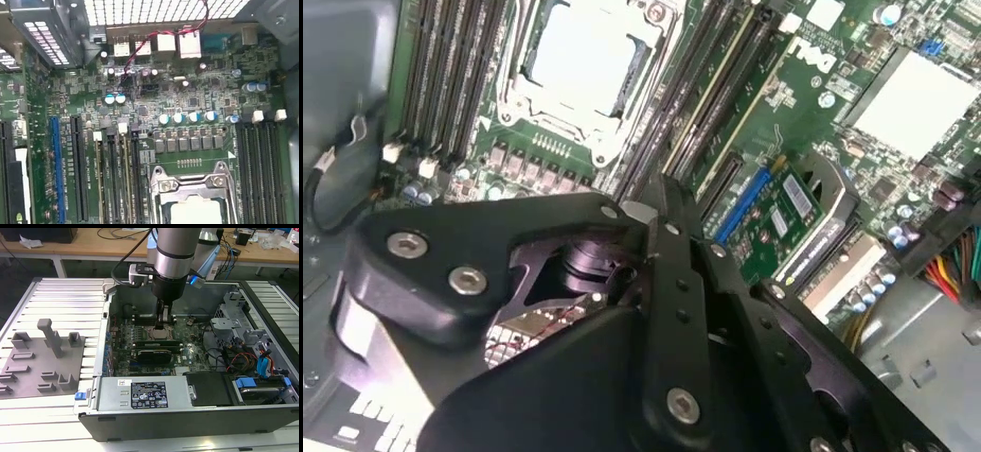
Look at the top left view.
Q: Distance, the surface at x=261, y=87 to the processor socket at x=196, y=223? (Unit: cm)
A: About 13.1 centimeters.
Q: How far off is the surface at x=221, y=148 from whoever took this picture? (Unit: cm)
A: It's about 25.1 centimeters away.
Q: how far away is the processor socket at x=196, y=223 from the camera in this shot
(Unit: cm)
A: 23.4 centimeters.
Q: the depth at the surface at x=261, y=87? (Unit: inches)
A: Close to 10.0 inches.
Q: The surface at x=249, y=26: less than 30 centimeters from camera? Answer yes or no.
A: yes
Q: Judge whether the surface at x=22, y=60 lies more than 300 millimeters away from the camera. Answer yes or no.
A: no
